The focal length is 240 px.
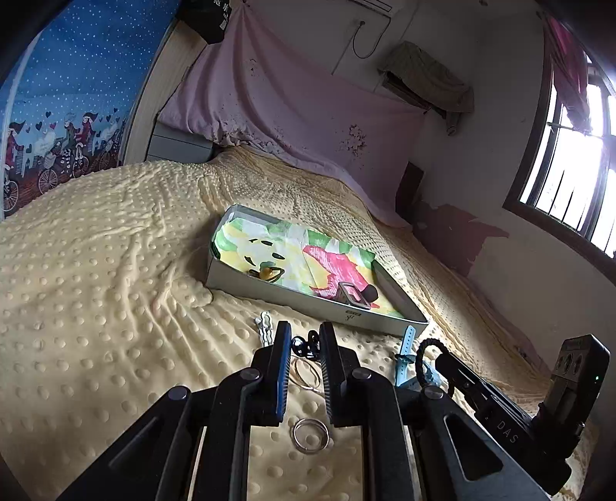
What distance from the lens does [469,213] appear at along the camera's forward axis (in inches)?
46.32

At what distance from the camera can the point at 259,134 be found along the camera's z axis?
1212mm

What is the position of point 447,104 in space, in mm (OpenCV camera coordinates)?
(1119, -1281, 1263)

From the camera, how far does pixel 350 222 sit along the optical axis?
901mm

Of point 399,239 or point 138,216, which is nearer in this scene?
point 138,216

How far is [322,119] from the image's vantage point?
4.647 feet

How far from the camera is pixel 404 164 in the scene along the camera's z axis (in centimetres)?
160.8

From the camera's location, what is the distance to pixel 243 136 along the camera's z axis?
116.5cm

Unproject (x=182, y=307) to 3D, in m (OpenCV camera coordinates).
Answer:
(-0.115, 0.037, 0.202)

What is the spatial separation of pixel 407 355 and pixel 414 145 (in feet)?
6.03

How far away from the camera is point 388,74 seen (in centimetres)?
125.9

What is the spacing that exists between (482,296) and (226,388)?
4.139 feet

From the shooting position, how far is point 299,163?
125.3 centimetres

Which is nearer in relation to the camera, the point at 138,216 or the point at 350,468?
the point at 350,468

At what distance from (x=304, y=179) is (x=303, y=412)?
1206 millimetres

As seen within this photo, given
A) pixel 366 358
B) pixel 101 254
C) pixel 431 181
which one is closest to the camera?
pixel 101 254

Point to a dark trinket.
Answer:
[306,346]

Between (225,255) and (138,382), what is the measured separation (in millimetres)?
220
